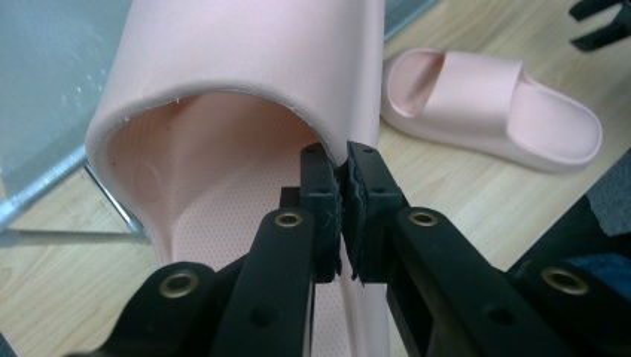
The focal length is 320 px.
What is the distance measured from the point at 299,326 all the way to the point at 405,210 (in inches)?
1.66

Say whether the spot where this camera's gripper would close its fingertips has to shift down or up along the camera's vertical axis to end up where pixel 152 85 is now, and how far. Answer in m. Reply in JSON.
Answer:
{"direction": "up", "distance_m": 0.023}

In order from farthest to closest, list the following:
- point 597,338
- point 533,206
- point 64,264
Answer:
point 533,206, point 64,264, point 597,338

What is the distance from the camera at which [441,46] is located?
39.9cm

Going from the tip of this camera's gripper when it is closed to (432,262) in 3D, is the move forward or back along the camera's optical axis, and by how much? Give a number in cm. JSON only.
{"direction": "back", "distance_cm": 4.5}

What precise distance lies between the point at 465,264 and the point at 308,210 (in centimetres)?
3.9

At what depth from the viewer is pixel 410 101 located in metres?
0.356

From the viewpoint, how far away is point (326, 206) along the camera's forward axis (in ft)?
0.280

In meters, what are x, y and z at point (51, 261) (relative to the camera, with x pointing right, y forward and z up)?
(-0.281, 0.340, -0.087)

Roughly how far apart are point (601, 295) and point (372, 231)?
0.150 ft

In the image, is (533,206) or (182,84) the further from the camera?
(533,206)

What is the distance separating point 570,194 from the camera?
371 millimetres

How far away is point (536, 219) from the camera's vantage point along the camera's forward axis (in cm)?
36.5

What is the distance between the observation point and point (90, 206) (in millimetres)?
351

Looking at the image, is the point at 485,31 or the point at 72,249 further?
the point at 485,31

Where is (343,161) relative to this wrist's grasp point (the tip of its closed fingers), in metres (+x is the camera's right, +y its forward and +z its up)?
(0.005, 0.006, 0.001)

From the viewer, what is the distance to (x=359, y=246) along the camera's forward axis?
88mm

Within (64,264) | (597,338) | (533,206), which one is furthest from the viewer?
(533,206)

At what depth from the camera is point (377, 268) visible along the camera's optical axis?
3.47 inches

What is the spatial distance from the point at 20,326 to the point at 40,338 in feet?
0.081

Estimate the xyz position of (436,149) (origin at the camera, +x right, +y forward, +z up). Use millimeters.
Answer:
(141, 375, 34)

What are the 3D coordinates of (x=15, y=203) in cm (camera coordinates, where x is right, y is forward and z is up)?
(-15.4, 16.5, -1.2)

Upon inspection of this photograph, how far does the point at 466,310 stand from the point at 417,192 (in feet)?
1.073

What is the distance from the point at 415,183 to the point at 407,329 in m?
0.310

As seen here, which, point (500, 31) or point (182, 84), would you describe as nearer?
point (182, 84)

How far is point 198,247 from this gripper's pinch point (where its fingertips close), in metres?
0.102

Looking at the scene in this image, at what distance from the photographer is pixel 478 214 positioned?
0.364m
